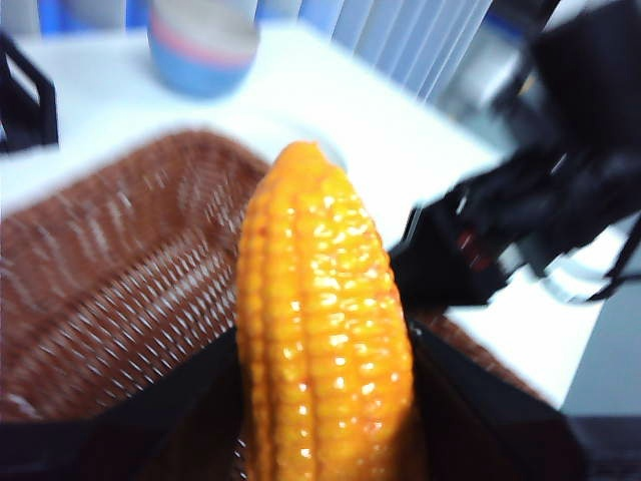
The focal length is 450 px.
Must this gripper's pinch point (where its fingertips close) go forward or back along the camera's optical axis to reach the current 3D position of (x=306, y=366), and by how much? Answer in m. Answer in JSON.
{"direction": "back", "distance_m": 0.041}

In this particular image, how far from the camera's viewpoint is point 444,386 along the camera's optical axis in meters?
0.096

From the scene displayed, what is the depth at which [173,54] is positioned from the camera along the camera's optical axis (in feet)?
1.909

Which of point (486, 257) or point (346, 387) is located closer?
point (346, 387)

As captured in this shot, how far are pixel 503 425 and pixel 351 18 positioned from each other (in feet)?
3.847

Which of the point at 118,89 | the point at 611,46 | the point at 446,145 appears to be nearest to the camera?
the point at 611,46

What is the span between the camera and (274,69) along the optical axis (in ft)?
2.661

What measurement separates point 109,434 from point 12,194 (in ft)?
1.493

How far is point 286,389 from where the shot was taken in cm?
9.2

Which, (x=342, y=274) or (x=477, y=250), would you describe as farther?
(x=477, y=250)

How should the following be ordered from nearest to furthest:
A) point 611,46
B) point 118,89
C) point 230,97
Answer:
point 611,46, point 118,89, point 230,97

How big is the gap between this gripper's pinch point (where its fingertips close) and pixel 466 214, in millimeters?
116

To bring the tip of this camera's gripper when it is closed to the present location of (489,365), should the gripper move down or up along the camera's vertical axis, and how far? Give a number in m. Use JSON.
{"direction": "down", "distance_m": 0.044}

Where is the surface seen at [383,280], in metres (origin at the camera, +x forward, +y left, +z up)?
(0.103, -0.012, -0.009)

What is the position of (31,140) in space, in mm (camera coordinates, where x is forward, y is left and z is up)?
(468, 304, 103)

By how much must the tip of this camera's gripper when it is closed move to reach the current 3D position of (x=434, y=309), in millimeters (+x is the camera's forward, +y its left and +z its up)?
(104, -55, -8)

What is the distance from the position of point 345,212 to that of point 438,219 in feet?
0.412

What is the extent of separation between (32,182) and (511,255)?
0.446 meters

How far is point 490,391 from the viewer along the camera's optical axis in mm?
88

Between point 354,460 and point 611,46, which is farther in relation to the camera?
point 611,46

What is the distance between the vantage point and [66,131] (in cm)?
51.7

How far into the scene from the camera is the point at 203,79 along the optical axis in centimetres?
60.4

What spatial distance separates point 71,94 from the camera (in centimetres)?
56.6

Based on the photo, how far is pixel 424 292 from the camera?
23.3 cm

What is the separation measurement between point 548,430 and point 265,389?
5.4cm

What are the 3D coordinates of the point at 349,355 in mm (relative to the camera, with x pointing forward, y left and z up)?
(92, -4, -23)

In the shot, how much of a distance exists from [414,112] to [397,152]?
18.9 cm
